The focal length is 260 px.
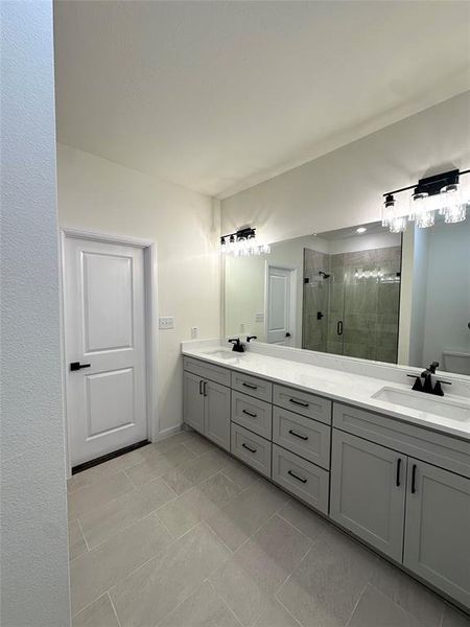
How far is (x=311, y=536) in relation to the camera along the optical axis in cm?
158

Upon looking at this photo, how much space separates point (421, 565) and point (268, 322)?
1.89 meters

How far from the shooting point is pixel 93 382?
228 cm

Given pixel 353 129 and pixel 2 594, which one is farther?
pixel 353 129

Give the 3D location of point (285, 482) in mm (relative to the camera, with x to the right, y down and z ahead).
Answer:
(356, 1187, 1823)

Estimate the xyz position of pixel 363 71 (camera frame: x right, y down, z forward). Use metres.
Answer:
(0.69, -1.30, 1.40)

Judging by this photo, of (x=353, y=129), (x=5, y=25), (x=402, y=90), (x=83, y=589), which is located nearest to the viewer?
(x=5, y=25)

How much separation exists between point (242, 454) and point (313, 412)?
84 centimetres

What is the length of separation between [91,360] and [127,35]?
214 centimetres

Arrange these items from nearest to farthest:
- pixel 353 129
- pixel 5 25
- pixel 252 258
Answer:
pixel 5 25
pixel 353 129
pixel 252 258

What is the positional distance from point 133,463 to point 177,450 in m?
0.39

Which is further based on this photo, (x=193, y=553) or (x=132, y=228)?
(x=132, y=228)

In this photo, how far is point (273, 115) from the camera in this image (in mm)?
1712

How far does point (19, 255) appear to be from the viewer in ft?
1.78

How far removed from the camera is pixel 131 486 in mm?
1986

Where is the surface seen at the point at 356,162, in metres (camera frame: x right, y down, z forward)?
(0.91, -1.13, 1.94)

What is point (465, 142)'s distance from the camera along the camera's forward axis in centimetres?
150

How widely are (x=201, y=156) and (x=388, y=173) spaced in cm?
144

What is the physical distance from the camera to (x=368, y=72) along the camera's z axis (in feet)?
4.60

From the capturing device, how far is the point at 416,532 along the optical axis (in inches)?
49.6

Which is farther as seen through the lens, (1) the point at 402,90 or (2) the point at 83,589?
(1) the point at 402,90

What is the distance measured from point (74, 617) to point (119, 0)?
267 cm

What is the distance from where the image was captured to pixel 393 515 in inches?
52.4
